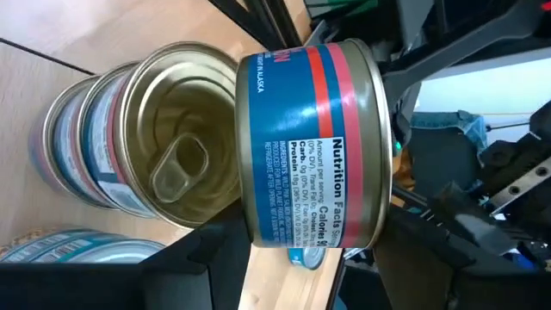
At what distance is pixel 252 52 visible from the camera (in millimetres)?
418

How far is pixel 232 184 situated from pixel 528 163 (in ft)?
0.703

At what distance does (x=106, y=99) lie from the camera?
0.120m

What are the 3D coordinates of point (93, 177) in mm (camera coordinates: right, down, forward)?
(-85, 9, 127)

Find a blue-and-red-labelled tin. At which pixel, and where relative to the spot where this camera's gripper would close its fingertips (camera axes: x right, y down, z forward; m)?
[314,147], offset (0.000, -0.022, -0.030)

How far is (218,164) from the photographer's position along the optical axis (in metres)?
0.137

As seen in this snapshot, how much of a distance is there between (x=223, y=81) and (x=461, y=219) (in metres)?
0.197

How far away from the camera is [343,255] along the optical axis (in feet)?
2.287

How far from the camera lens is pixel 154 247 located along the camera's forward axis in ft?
0.466

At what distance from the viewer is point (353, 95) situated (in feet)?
0.260

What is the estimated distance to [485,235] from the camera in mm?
203

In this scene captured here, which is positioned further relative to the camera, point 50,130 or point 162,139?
point 50,130

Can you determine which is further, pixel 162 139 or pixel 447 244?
pixel 162 139

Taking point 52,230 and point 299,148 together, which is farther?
point 52,230

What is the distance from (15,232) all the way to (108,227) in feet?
0.180

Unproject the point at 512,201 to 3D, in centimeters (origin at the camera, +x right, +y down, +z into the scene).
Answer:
(17.8, 3.2, 20.8)

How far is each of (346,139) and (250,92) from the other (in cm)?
3.1

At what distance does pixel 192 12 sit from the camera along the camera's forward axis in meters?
0.326
